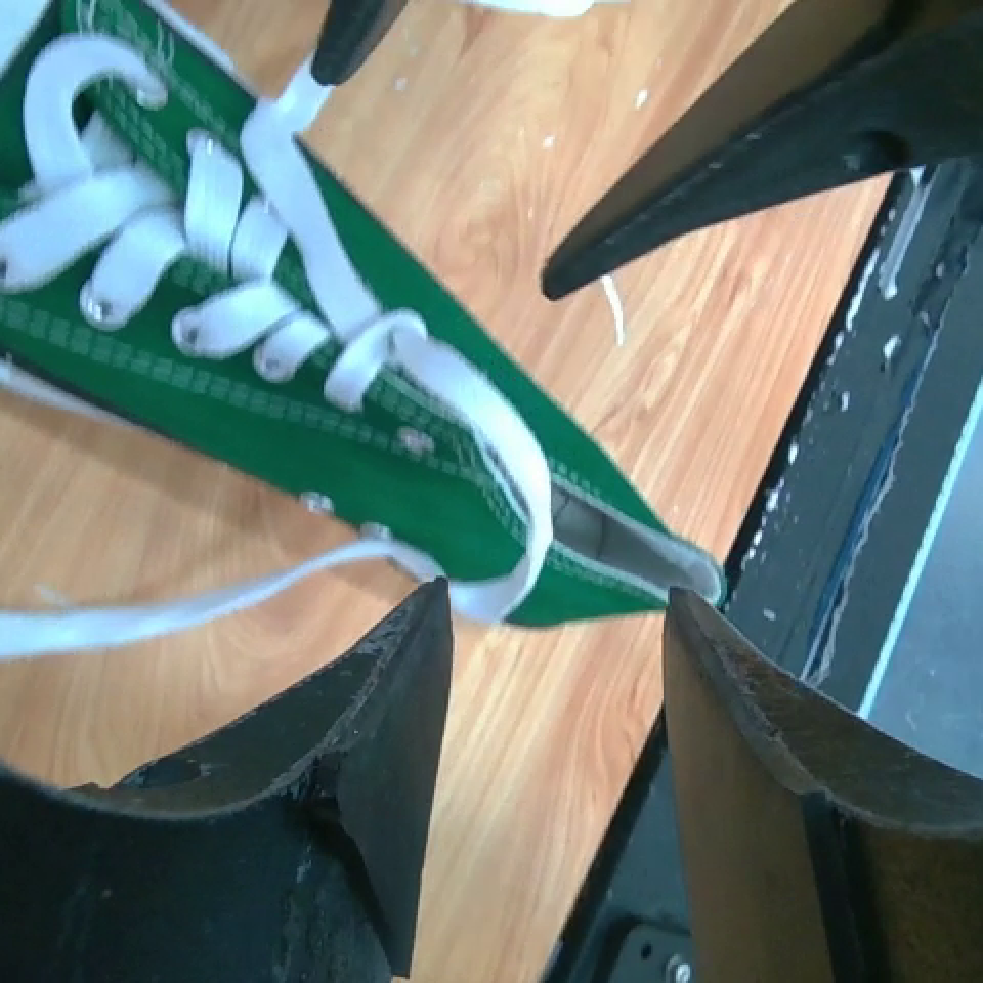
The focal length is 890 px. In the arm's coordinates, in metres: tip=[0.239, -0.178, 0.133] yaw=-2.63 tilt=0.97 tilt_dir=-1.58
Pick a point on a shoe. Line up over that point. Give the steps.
Shoe: at (15, 173)
Going straight down, the gripper lands at: (291, 523)
Offset right in the picture ≈ -0.070 m
Offset up in the picture ≈ 0.076 m
Picture right, in the arm's axes = (cos(yaw), sin(yaw)) = (cos(-2.63), sin(-2.63)) = (-0.872, -0.490)
Picture up, in the arm's axes = (-sin(yaw), cos(yaw)) = (0.490, -0.872)
Move = offset right * picture right + offset up * picture up = -0.070 * (-0.872, -0.490) + 0.076 * (0.490, -0.872) = (0.098, -0.032) m
New position = tip + move = (0.239, -0.178) + (0.098, -0.032) = (0.337, -0.210) m
Distance to move = sqrt(0.098^2 + (-0.032)^2) = 0.103 m
Lined up before moving (within 0.02 m)? 0.103 >= 0.02, so no
